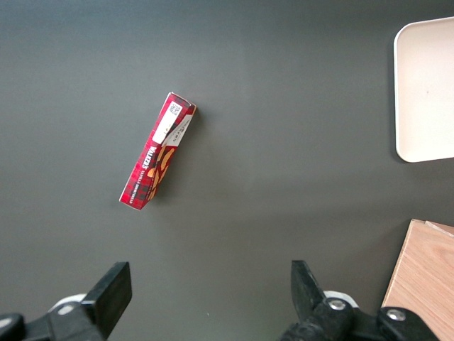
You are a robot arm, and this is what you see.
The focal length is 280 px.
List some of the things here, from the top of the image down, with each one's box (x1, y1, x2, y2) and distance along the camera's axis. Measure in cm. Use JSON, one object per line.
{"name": "white plastic tray", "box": [394, 17, 454, 162], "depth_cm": 52.7}
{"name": "red cookie box", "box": [120, 92, 196, 210], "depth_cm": 43.9}

